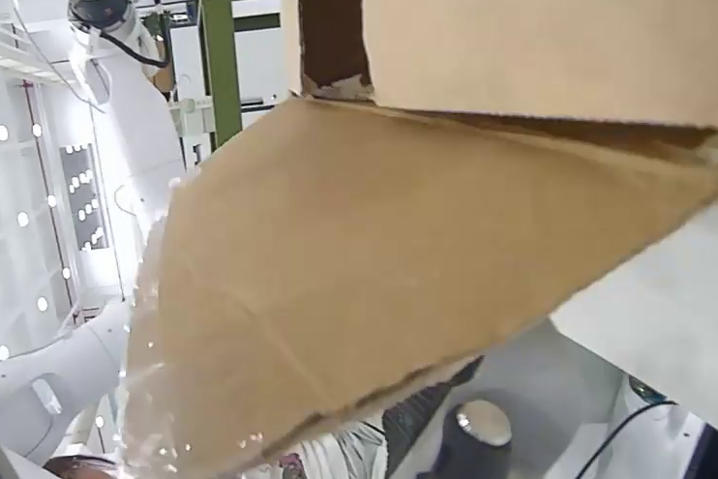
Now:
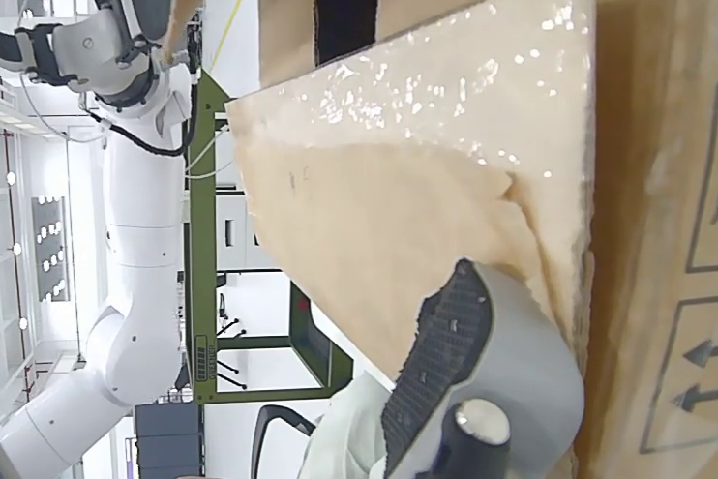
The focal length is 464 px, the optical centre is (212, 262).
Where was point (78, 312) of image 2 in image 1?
[118, 257]
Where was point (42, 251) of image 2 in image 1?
[76, 200]
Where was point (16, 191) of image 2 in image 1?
[44, 142]
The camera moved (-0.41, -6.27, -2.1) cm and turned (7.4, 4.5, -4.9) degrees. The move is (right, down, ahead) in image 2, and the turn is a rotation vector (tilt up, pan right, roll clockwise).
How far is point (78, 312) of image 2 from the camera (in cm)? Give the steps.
In image 1: (118, 257)
Lens distortion: small
Corrected for the turn = (118, 257) rotated by (-7.4, -4.5, 4.9) degrees = (77, 308)
Disparity in y = 308 − 312 = -4 px, too small to triangulate
Estimated depth ≈ 700.8 cm
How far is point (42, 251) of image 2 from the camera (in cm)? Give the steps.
In image 1: (76, 200)
Lens distortion: small
Corrected for the turn = (76, 200) rotated by (-7.4, -4.5, 4.9) degrees = (40, 246)
Disparity in y = 246 − 251 = -5 px, too small to triangulate
Estimated depth ≈ 703.2 cm
